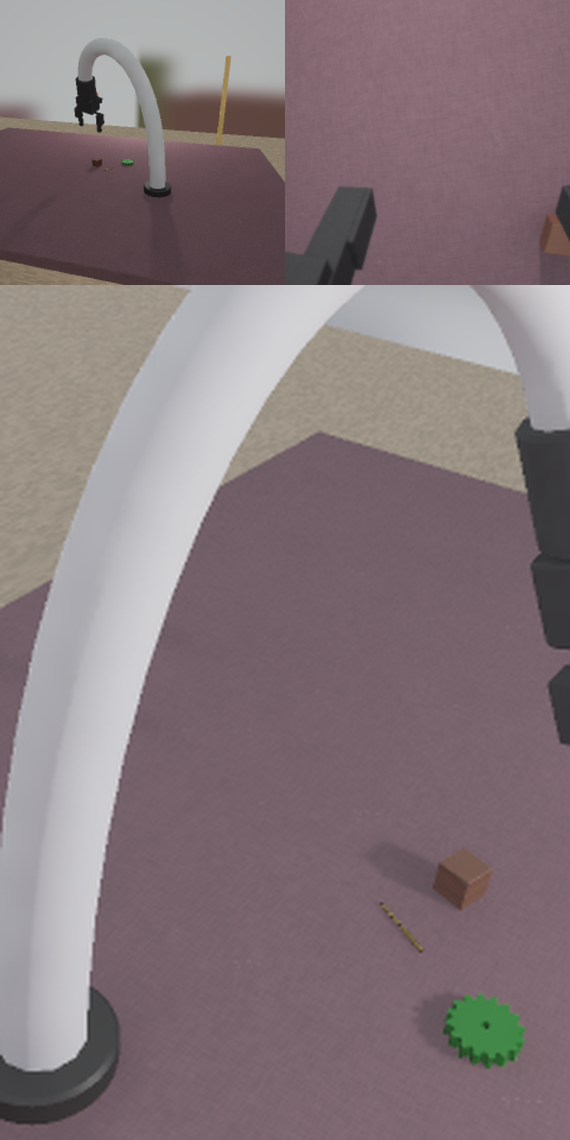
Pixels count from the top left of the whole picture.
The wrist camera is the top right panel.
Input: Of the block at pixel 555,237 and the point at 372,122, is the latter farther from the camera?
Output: yep
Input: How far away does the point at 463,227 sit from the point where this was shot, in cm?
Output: 24.4 centimeters
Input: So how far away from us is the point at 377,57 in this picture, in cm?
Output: 25.6 centimeters
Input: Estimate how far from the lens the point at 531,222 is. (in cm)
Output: 22.9 centimeters
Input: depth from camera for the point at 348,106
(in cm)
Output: 26.6 centimeters
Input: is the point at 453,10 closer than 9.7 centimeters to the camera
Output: nope
